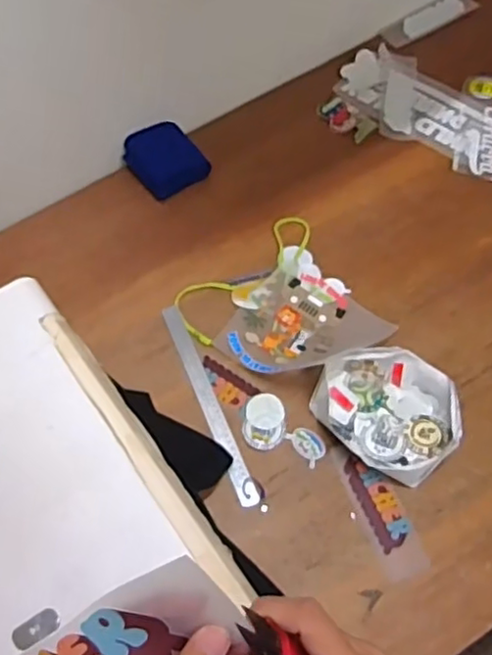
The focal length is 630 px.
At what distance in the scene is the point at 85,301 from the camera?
1.00 meters

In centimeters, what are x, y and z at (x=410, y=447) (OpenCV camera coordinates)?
(22.0, 16.7, 87.3)

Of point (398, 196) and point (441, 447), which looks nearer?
point (441, 447)

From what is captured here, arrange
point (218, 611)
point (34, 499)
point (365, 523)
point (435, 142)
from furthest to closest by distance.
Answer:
point (435, 142)
point (365, 523)
point (34, 499)
point (218, 611)

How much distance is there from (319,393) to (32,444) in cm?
39.8

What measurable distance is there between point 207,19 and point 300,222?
0.35 meters

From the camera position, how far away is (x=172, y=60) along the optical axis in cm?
111.4

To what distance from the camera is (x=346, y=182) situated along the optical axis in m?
1.15

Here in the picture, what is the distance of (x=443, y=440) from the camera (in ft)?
2.89

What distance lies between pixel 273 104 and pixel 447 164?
322mm

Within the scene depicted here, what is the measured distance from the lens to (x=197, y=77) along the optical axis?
1155 mm

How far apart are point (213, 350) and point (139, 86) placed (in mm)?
463

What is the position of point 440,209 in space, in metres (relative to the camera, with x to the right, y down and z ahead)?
(0.311, -0.183, 1.128)

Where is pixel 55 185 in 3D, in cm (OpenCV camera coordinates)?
(-32.3, -23.3, 109.5)

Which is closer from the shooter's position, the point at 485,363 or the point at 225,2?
the point at 485,363

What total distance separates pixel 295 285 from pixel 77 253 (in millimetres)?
355

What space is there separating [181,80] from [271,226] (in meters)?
0.29

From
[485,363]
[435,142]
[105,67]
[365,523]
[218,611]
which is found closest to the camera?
[218,611]

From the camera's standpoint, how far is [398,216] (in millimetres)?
1119

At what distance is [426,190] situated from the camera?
1.15m

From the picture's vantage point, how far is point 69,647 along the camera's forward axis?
27.6cm

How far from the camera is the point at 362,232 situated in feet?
3.61

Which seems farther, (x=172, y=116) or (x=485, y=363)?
(x=172, y=116)
